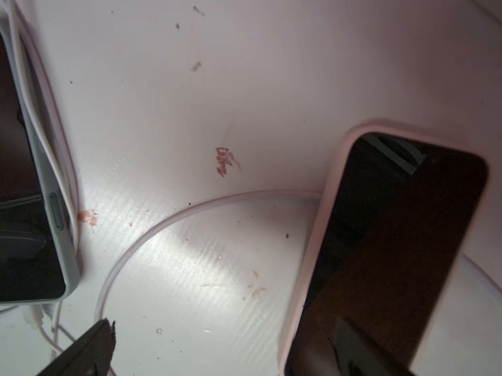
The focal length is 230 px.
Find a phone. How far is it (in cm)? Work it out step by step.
Pixel: (405, 187)
Edge pixels: (309, 240), (442, 291)
Size in the image = √((442 − 309)² + (291 − 240)²) = 142 px
True size ≈ 8.1 cm
Depth = focal length × true size ÷ size in the image = 230 × 8.1 ÷ 142 = 13.1 cm
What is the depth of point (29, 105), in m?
0.124
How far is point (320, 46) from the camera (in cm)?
12.0
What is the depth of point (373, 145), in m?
0.119
